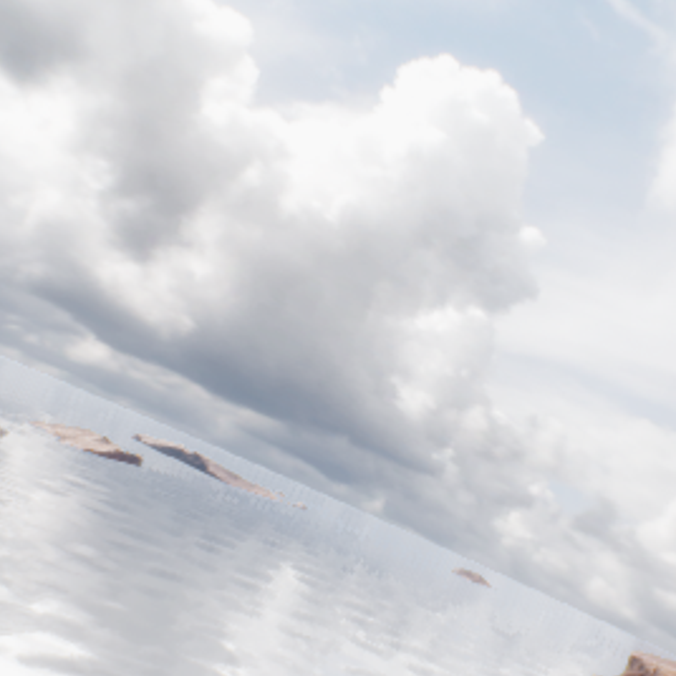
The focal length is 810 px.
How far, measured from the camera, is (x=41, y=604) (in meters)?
75.3

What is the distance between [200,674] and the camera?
73062mm

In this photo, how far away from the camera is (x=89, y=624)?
7506cm

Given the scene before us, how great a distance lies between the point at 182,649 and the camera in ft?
257
